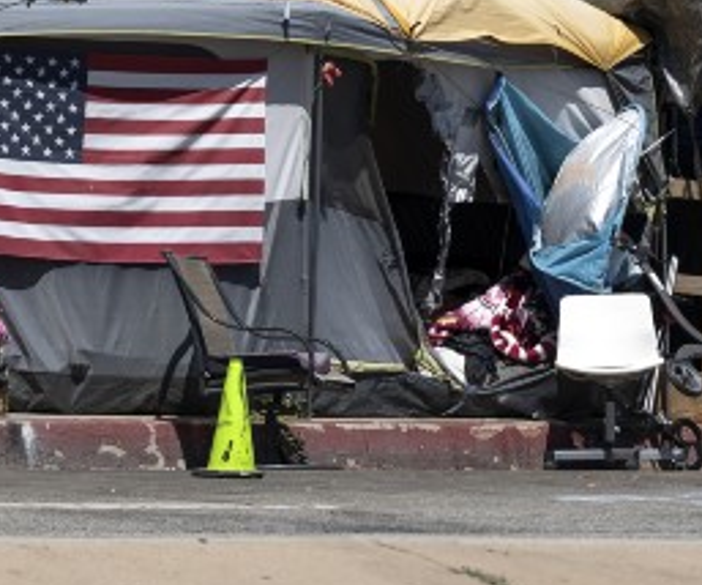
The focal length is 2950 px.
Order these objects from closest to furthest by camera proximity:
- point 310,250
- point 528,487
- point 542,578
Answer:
point 542,578 < point 528,487 < point 310,250

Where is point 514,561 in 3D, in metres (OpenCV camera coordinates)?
(0.54, 0.89, 9.85)

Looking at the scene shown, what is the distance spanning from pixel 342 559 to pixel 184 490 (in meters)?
4.12

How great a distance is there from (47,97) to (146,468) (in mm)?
2260

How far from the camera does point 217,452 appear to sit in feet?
49.9

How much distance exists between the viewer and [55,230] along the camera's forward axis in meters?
17.0

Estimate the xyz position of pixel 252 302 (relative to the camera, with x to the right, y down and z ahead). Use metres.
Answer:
(-0.58, 0.06, 17.31)

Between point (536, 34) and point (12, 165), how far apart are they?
10.6 feet

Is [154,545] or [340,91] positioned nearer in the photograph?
[154,545]

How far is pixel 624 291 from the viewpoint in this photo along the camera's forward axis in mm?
17931

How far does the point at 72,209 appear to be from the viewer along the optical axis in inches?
670

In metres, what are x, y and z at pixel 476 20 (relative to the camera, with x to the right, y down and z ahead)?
(0.74, -1.61, 17.51)

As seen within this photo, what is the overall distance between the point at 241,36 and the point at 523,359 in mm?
2675

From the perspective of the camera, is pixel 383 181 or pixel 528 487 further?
pixel 383 181

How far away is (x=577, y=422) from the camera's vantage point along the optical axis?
1762 centimetres

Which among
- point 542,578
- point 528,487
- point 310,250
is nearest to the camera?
point 542,578

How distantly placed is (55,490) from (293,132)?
4.61 m

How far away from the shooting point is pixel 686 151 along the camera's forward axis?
18659 mm

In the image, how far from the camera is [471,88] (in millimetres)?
17936

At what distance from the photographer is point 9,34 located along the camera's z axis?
16.7m

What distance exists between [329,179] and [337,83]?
0.57 m

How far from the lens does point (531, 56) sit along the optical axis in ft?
58.5
